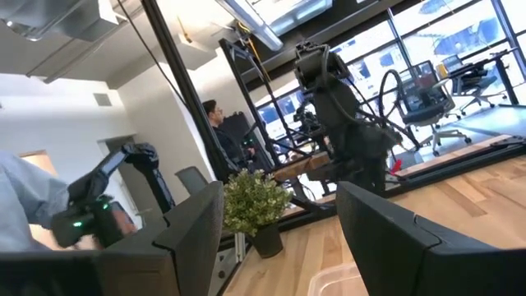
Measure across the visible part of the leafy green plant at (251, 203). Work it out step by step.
Physical span ≈ 15.0 cm
Edge pixels: (236, 232), (266, 176)
Span in pixels = sqrt((266 - 236)^2 + (232 - 176)^2) = 64 px
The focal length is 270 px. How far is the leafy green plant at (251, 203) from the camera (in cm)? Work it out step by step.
Distance = focal length * physical span / span in pixels = 270 * 15.0 / 64 = 63.3 cm
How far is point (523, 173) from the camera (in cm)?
53.5
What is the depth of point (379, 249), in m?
0.078
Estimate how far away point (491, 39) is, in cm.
379.6
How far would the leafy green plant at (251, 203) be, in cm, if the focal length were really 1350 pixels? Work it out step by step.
Distance = focal length * physical span / span in pixels = 1350 * 15.0 / 64 = 316.4 cm
